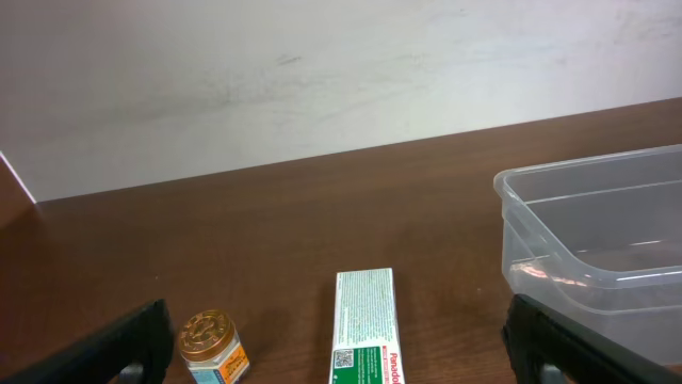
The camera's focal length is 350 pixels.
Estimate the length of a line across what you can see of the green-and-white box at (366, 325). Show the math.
True size ≈ 4.8 cm
Edges: (334, 325), (396, 325)
Size in pixels = 396 − 334 = 62 px
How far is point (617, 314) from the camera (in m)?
0.202
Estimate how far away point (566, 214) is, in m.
0.309
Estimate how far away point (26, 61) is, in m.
0.530
